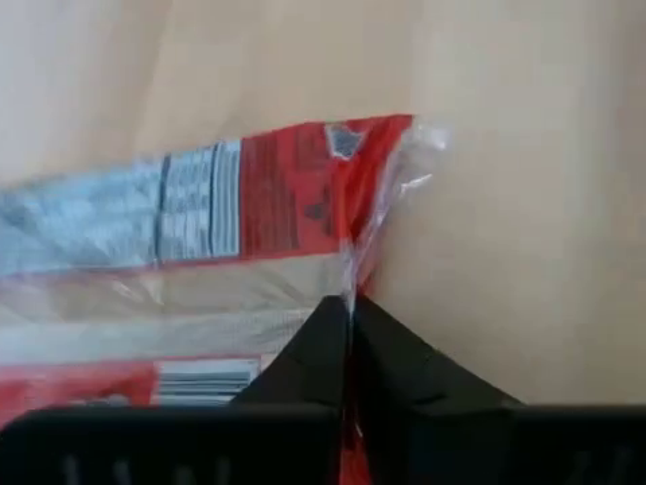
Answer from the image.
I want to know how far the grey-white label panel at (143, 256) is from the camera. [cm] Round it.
I'd estimate 13 centimetres.
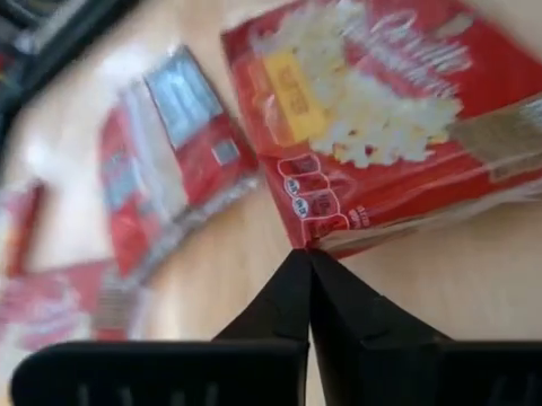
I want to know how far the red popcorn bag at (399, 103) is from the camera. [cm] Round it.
I'd estimate 13 centimetres.
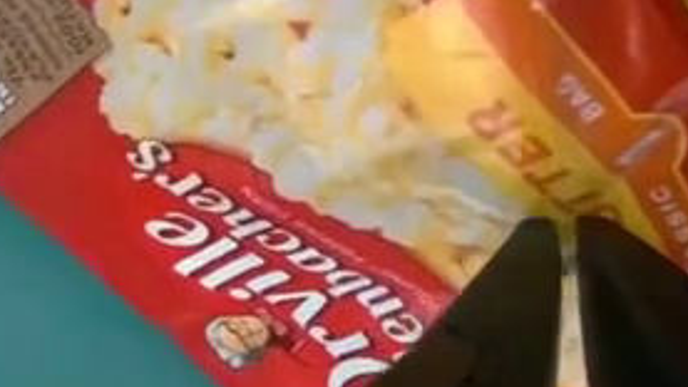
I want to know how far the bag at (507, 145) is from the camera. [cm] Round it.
I'd estimate 10 centimetres.
